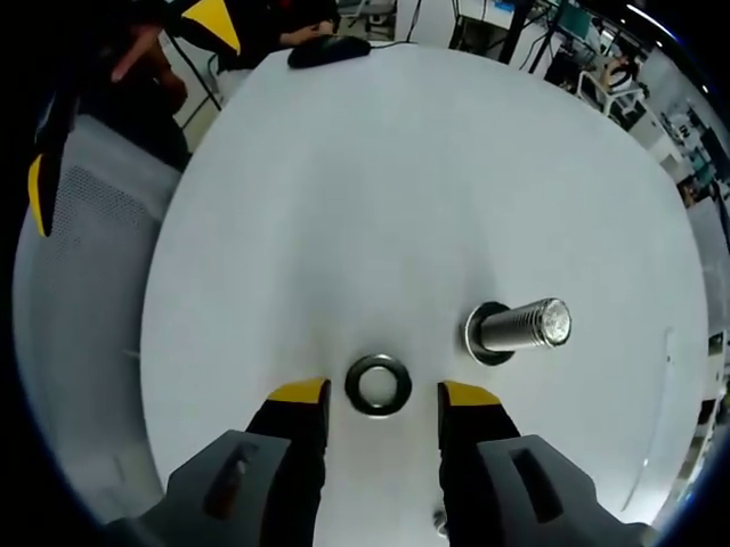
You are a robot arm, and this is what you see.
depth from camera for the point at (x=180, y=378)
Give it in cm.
12.0cm
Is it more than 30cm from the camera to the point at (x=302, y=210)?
No
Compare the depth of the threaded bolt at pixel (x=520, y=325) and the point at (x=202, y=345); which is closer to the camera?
The threaded bolt at pixel (x=520, y=325)
